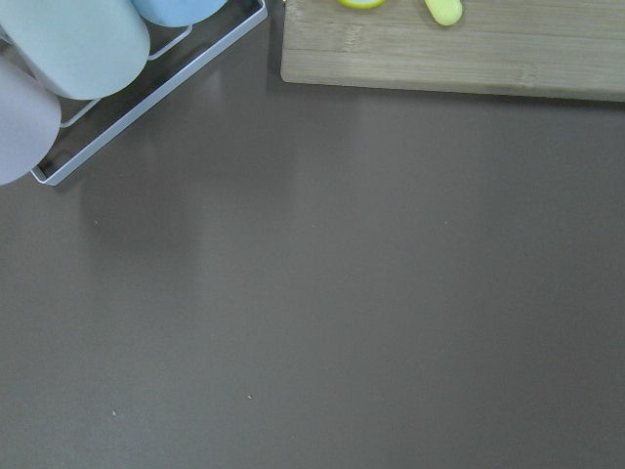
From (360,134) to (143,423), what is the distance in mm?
287

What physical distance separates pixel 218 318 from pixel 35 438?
0.18m

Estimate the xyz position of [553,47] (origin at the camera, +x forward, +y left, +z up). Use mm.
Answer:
(339, -180, 142)

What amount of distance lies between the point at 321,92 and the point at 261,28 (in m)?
0.07

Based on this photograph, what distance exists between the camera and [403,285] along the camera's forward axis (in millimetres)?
353

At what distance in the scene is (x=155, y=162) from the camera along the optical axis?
366mm

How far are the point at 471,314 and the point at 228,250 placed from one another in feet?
0.64

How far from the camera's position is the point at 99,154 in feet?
1.21

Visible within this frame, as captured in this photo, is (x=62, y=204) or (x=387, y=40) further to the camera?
(x=62, y=204)

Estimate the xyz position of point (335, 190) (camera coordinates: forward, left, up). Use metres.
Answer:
(0.358, -0.018, 0.037)

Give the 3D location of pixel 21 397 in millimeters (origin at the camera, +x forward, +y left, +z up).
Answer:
(366, 235, -129)

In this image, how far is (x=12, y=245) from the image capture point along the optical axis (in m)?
0.37

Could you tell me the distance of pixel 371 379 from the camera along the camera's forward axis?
35.2cm

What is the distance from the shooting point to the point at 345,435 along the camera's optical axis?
35.2 cm

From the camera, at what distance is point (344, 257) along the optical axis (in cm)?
35.6

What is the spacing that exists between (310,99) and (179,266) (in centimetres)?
16.9

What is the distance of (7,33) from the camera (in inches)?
9.55

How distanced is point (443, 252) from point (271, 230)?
13.5 centimetres

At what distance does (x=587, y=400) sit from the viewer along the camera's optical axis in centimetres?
34.4
